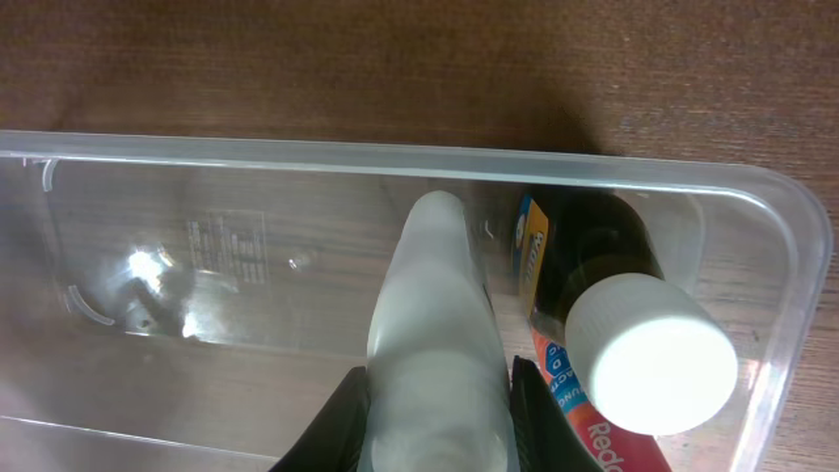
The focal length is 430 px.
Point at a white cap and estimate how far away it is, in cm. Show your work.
Position in the image: (650, 349)
Edge pixels: (595, 407), (698, 304)
Apparent size = sqrt((698 - 595)^2 + (407 - 304)^2) = 146 px
Actual size: about 2.9 cm
Distance = focal length * actual size / apparent size = 430 * 2.9 / 146 = 8.5 cm
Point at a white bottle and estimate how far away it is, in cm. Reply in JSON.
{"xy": [438, 418], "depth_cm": 7.4}
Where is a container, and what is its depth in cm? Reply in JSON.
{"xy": [202, 244], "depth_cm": 22.2}
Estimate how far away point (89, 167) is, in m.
0.219
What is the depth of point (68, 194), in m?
0.225
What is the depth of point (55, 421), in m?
0.281
